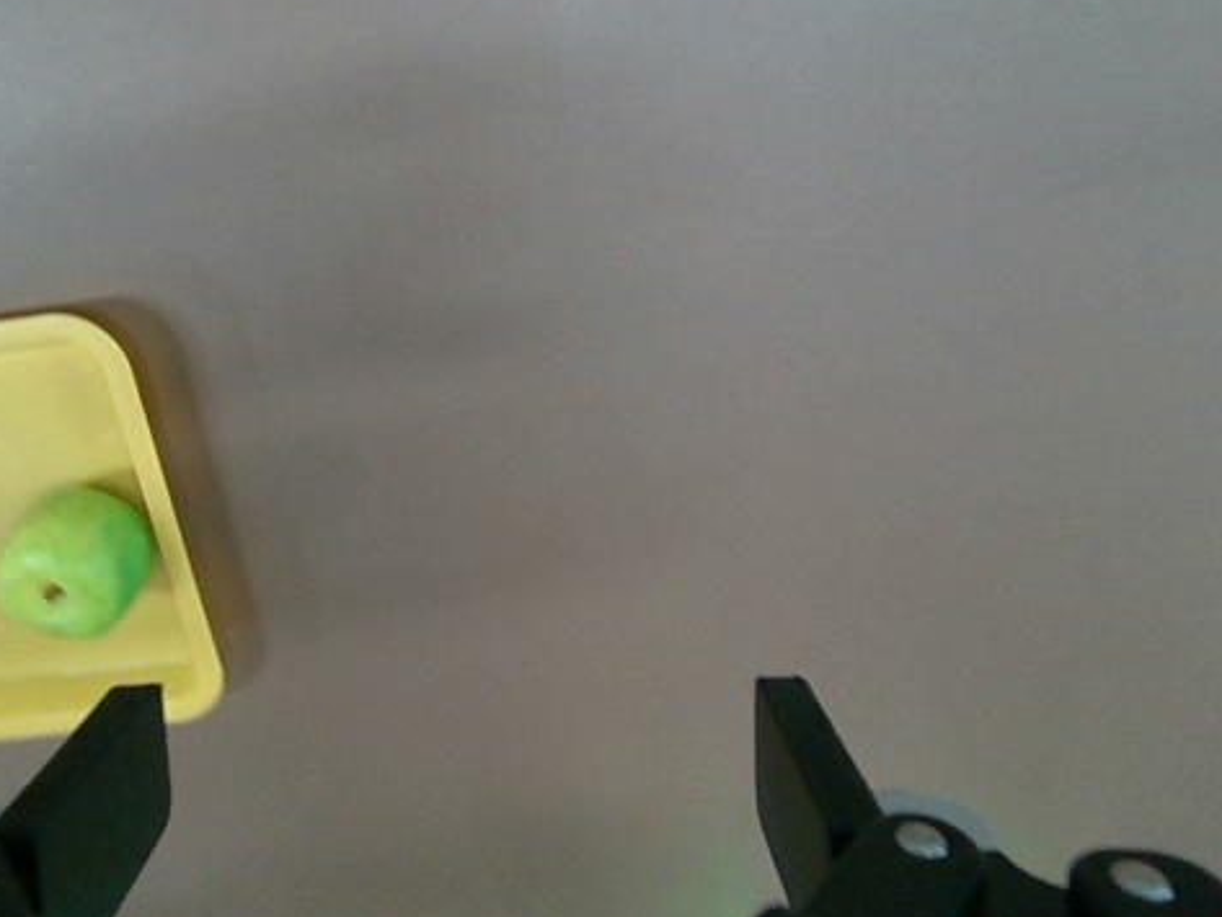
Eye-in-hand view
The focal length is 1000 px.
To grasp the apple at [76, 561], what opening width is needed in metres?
~0.073m.
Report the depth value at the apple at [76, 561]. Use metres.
~0.527m.
